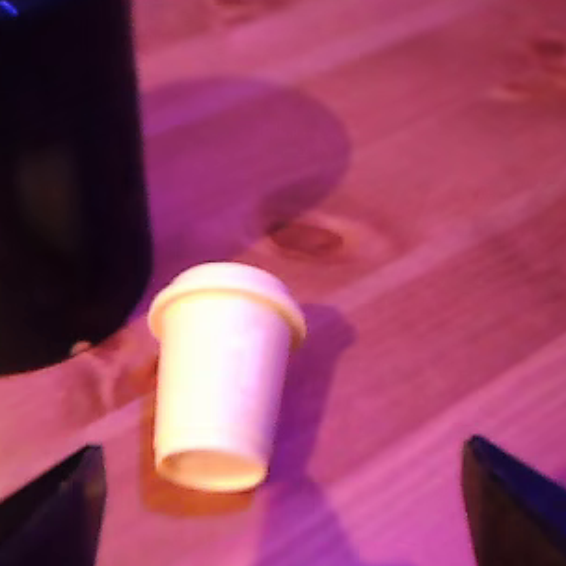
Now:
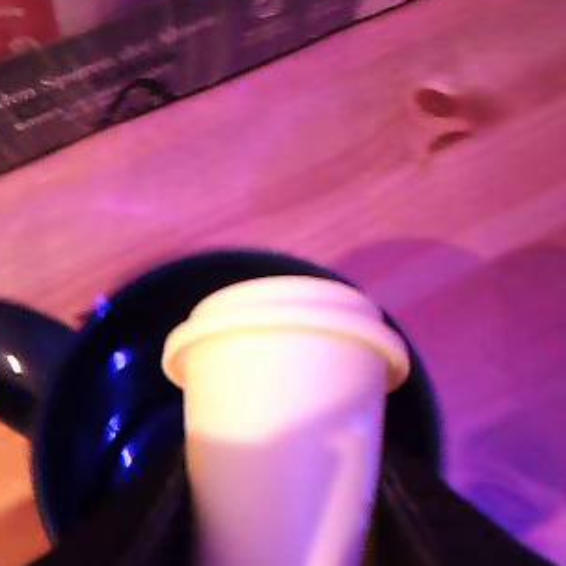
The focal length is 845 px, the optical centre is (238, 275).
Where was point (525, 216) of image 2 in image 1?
[318, 56]
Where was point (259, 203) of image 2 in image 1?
hidden
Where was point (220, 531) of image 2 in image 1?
moved
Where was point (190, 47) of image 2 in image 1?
out of view
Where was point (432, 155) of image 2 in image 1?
[230, 27]
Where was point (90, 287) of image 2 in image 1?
out of view
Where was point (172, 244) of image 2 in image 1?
out of view
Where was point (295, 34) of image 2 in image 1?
out of view
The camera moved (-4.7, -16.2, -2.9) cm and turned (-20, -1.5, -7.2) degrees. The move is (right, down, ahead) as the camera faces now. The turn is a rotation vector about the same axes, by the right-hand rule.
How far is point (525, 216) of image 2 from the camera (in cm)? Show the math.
In image 1: (318, 56)
Lens distortion: small
Without the rotation = (318, 56) rotated by (20, 1.5, 7.2) degrees = (409, -290)
Shift in y = -290 − 216 = -506 px
Pixels from centre = -290 − 275 = -565 px
Depth = (focal length × move down − pixels from centre × move ahead) ÷ shift = (845 × (-16.2) − (-565) × (-2.9)) ÷ (-506) = (-13689 − 1638.5) ÷ (-506) = -15327.5 ÷ (-506) = 30.3 cm
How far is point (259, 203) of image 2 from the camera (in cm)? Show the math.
In image 1: hidden, so can't triangulate
Estimated depth ≈ 29.6 cm
